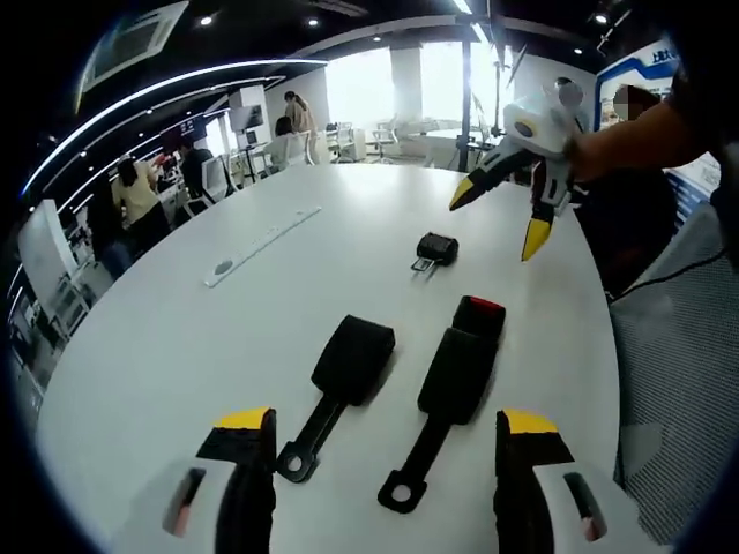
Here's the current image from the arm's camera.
Give me the direct distance from pixel (398, 94) to pixel (522, 330). Report lengths in mm. Roughly is fine.
Answer:
4580 mm.
Which is farther away in this picture, pixel (238, 119) or pixel (398, 94)?
Answer:
Pixel (398, 94).
Which one is more distant from the lens: pixel (473, 481) or pixel (447, 245)?
Answer:
Pixel (447, 245).
what depth is pixel (522, 330) at
Report lengths in mm. Roughly is fine.
Answer:
232 mm.
